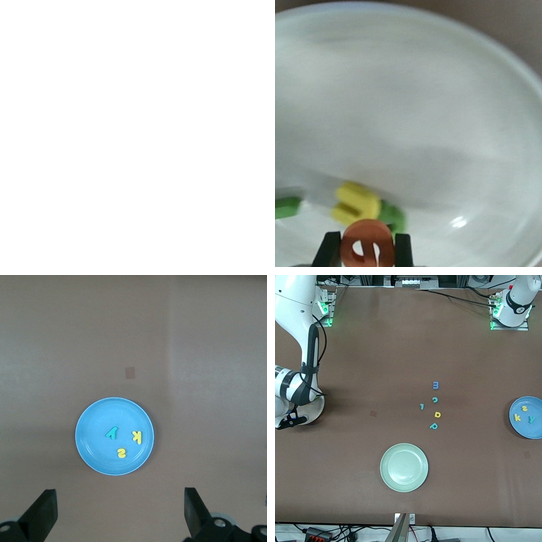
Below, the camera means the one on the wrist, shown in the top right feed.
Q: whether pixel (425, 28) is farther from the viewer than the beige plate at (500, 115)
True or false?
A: false
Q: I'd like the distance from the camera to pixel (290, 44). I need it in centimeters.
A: approx. 13.6 cm
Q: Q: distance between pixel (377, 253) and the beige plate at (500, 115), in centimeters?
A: approx. 8.8 cm
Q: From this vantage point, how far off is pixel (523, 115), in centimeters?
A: approx. 15.3 cm
